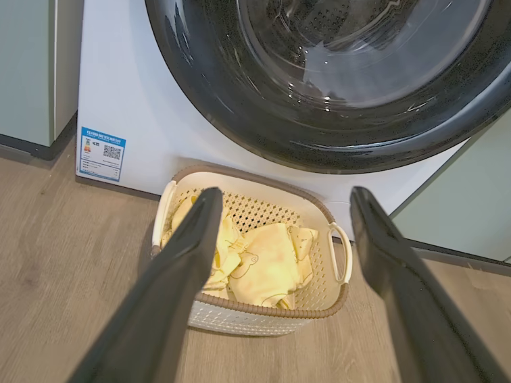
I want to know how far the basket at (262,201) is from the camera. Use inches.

24.7 in

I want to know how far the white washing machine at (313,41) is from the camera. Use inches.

17.7 in

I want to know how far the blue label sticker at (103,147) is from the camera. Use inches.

21.7 in

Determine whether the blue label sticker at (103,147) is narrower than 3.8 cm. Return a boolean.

false

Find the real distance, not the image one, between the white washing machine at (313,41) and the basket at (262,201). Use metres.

0.314 m

